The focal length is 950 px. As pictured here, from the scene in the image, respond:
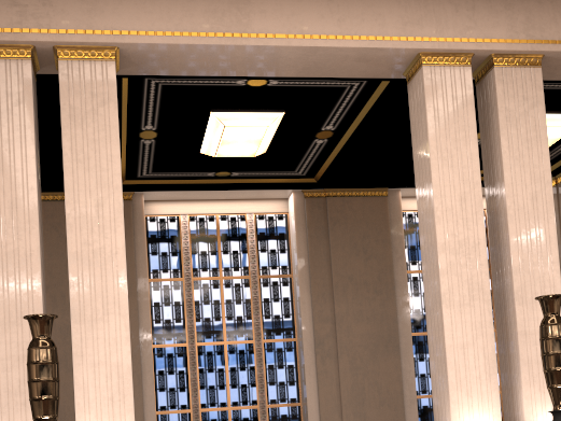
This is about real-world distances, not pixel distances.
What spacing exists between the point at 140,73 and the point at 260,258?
712cm

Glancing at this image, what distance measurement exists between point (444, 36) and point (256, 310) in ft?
26.5

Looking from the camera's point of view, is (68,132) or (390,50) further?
(390,50)

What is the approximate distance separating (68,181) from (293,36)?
11.3ft

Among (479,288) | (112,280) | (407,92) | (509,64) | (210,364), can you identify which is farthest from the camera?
(210,364)

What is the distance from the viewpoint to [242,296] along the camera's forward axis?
19499 mm

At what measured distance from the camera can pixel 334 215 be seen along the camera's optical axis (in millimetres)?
19563

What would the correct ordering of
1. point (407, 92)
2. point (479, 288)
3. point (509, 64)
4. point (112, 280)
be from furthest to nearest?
point (407, 92), point (509, 64), point (479, 288), point (112, 280)

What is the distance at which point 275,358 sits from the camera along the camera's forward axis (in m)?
19.3

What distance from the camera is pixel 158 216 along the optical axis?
773 inches

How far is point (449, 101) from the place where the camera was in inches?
518

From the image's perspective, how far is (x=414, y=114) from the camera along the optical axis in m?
13.6

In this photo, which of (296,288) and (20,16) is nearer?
(20,16)

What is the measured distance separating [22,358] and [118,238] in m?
1.88

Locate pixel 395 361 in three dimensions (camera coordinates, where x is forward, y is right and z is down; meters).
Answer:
(19.02, 2.34, 3.04)

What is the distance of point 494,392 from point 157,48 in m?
6.22

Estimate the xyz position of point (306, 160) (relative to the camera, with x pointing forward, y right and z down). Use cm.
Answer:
(1820, 49, -90)

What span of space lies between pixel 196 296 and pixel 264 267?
1538mm

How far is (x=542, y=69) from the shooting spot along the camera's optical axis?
14059 mm

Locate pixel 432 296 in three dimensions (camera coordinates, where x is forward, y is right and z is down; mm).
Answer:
(12814, 2062, 1162)

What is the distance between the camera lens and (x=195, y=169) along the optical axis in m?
18.3

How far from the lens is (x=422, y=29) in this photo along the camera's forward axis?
1316 cm
